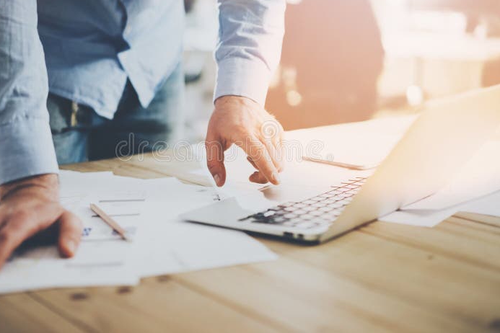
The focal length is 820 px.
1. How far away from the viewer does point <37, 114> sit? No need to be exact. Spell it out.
forty-seven inches
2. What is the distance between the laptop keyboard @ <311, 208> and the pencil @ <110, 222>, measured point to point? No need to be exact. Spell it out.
eleven inches
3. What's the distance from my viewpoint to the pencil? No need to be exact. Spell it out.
forty-four inches
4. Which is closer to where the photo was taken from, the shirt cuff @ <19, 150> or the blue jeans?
the shirt cuff
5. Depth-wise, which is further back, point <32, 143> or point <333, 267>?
point <32, 143>
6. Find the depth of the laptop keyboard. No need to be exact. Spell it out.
forty-five inches
